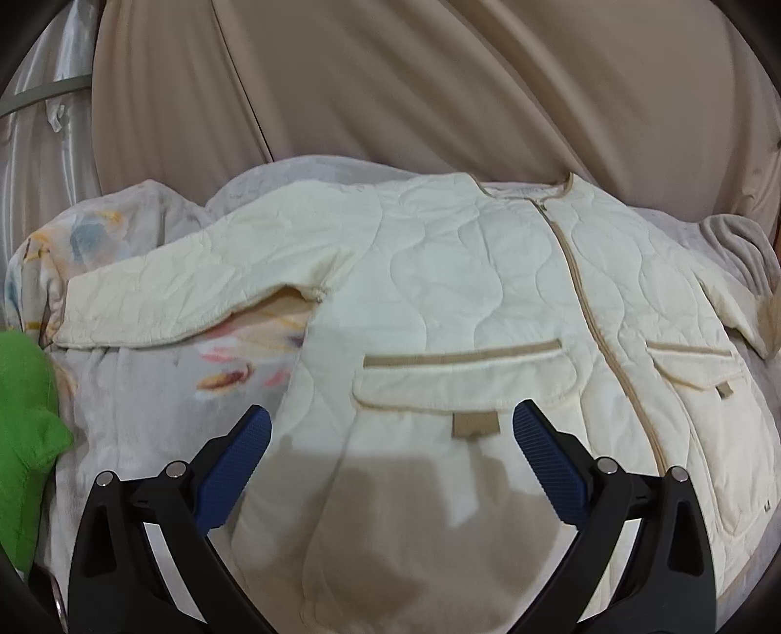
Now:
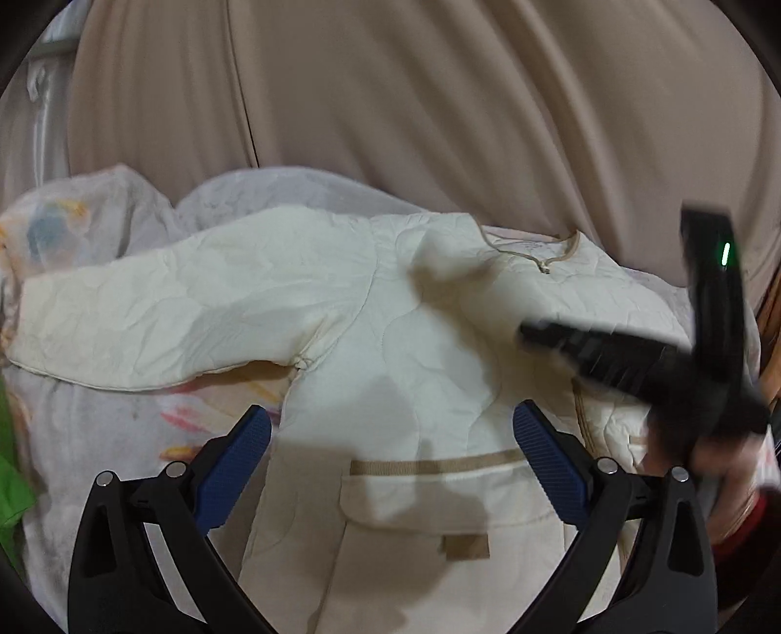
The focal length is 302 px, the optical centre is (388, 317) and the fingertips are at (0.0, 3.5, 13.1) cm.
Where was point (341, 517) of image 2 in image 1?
[355, 401]
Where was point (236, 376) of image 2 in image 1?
[266, 314]
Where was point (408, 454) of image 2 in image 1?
[417, 349]
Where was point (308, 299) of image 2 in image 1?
[324, 242]
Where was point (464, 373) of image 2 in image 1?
[468, 286]
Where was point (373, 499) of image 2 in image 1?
[384, 385]
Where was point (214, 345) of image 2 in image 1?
[246, 287]
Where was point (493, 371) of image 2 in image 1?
[497, 284]
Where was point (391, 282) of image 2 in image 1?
[396, 226]
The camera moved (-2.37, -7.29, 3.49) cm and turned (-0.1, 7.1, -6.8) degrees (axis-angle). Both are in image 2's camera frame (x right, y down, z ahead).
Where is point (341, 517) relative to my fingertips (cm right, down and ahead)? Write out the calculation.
Same point in image 1: (355, 401)
Lens distortion: too large to triangulate
Depth: about 15.6 cm
Right of the camera: about -2.9 cm
Down from the camera: about 12.4 cm
Offset = (right, down, depth) - fingertips = (-2.9, 12.4, 15.6) - (0.0, 3.5, 13.1) = (-2.9, 8.9, 2.5) cm
Between the fingers? no
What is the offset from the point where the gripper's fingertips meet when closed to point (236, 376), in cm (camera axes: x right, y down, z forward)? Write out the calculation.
Same point in image 1: (266, 314)
Lens distortion: too large to triangulate
Depth: about 24.0 cm
Right of the camera: about -13.5 cm
Down from the camera: about 5.2 cm
Offset = (right, down, depth) - fingertips = (-13.5, 5.2, 24.0) - (0.0, 3.5, 13.1) = (-13.5, 1.7, 10.9) cm
Between the fingers? no
